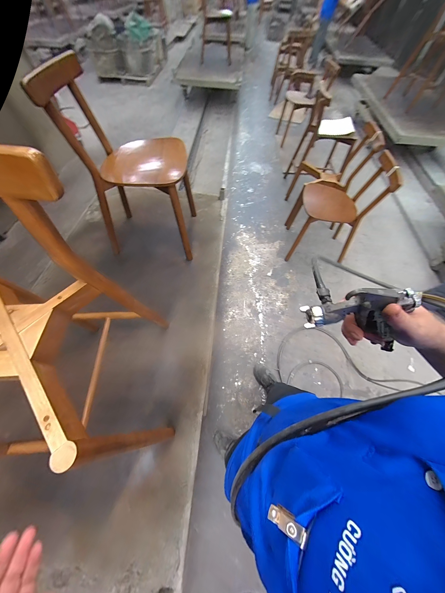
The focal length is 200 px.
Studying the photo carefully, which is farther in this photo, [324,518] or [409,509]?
[324,518]

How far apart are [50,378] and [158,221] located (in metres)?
1.319

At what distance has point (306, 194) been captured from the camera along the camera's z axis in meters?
1.456

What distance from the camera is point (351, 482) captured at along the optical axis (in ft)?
0.603

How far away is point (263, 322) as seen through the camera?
62.17 inches

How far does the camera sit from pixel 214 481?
44.67 inches

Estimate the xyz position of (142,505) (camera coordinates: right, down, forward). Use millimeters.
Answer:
(-296, 782, 739)

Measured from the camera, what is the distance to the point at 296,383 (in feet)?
4.421

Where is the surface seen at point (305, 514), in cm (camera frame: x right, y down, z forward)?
(8.0, 20.9, 19.0)

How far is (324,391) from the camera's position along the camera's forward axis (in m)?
1.323

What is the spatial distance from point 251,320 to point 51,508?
134.6 cm

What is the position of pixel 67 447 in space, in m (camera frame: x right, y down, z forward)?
(-0.245, 0.241, 0.315)

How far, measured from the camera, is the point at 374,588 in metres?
0.130

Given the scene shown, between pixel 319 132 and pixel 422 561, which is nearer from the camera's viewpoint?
pixel 422 561

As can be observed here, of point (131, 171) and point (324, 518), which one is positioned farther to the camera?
point (131, 171)

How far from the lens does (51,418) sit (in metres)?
0.337

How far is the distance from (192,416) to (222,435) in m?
0.426

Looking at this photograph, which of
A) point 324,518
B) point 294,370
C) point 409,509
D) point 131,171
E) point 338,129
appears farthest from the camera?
point 338,129

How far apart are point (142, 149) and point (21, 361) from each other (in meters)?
1.116

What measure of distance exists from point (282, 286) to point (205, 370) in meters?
1.117

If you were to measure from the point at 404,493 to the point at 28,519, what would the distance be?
44.12 inches

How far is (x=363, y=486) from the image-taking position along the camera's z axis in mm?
175

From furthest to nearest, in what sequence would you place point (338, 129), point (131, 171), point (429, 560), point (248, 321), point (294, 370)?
1. point (338, 129)
2. point (248, 321)
3. point (294, 370)
4. point (131, 171)
5. point (429, 560)
